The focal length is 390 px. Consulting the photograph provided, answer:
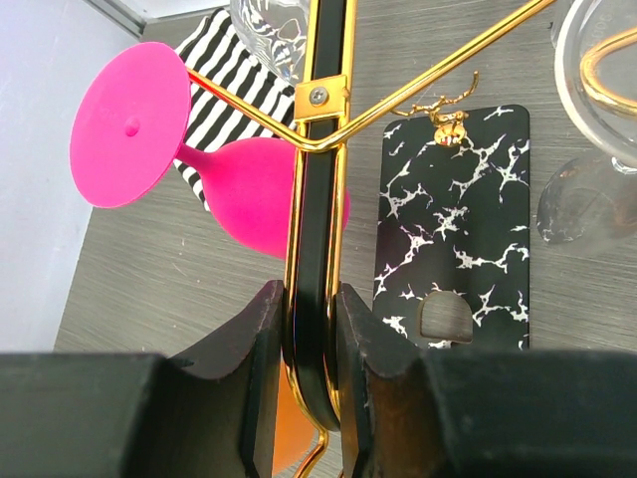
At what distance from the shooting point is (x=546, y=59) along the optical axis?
373 mm

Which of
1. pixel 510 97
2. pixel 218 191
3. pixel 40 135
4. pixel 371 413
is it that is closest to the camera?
pixel 371 413

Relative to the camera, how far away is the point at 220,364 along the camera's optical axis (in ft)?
0.233

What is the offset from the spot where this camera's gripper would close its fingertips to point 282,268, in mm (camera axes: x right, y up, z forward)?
(-35, -12, 326)

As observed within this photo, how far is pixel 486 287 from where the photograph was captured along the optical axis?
347mm

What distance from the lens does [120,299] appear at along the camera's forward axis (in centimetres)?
60.7

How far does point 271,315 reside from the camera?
109mm

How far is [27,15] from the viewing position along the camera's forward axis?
1.979 ft

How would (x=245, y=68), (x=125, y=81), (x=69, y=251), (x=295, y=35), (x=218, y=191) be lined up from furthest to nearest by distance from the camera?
(x=69, y=251) > (x=245, y=68) > (x=295, y=35) > (x=218, y=191) > (x=125, y=81)

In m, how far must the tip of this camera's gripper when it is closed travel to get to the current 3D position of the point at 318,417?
0.045

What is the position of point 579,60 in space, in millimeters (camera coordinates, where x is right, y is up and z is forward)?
(71, 49, 103)

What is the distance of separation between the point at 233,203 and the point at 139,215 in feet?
1.485

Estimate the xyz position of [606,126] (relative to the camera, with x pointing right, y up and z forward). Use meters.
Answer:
(0.075, 0.030, 0.099)

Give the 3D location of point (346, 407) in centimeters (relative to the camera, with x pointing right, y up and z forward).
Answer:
(0.9, -4.4, 10.6)

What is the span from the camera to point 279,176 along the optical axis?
23.8 centimetres

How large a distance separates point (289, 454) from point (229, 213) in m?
0.150

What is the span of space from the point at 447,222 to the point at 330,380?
0.278m

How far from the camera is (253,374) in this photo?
82mm

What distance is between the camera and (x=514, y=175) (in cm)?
35.1

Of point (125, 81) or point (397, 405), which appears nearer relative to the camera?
point (397, 405)

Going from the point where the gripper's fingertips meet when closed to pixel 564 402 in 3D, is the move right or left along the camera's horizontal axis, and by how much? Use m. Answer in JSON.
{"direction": "right", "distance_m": 0.023}

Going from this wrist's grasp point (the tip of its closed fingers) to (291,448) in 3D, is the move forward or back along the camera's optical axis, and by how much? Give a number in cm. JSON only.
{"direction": "forward", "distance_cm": 8.6}

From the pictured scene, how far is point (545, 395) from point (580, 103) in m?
0.100

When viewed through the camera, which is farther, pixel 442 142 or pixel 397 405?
pixel 442 142

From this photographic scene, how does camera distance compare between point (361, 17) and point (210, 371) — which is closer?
point (210, 371)

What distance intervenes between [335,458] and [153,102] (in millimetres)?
379

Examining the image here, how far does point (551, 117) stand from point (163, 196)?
514 mm
